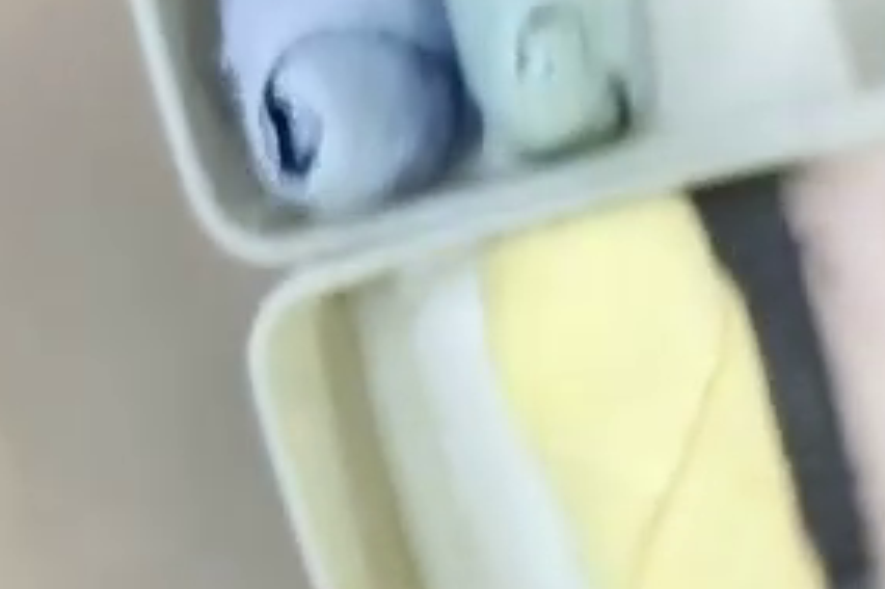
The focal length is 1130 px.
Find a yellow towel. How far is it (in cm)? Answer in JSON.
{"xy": [624, 344], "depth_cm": 35.5}
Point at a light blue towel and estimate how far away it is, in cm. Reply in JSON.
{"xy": [331, 17], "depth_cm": 30.3}
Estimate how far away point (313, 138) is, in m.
0.300
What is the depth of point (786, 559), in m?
0.364
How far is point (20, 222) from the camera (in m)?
0.496
